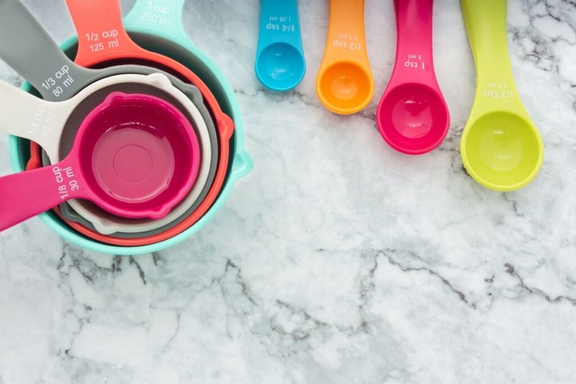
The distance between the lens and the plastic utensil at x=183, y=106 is 352mm.
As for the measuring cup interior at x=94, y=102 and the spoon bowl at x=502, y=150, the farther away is the spoon bowl.
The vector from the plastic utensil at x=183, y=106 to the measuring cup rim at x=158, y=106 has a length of 10mm.
